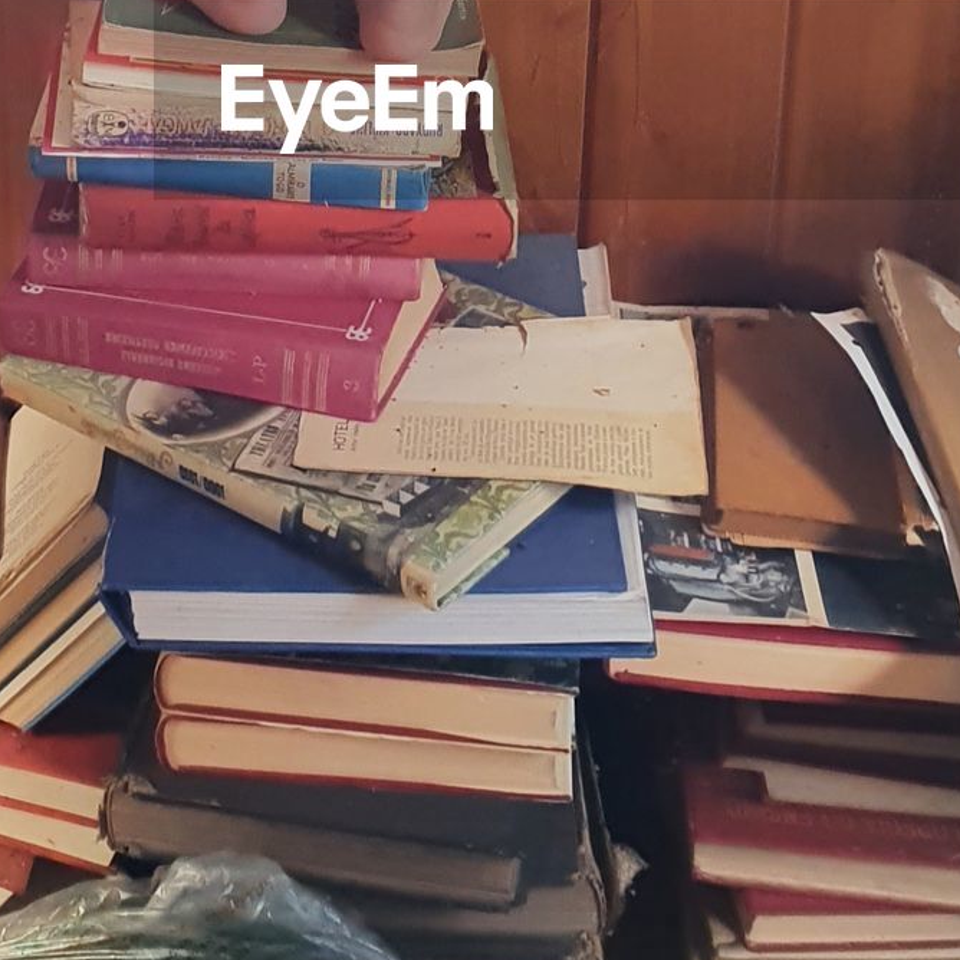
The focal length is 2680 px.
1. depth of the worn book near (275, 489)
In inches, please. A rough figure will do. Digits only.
55
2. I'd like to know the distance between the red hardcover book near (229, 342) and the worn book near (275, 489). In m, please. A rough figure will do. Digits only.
0.09
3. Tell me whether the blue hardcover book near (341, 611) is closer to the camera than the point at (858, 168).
yes
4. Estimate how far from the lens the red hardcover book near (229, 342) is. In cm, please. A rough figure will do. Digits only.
143
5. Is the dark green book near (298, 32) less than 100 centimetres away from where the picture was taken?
no
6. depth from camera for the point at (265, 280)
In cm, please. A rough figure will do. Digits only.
144
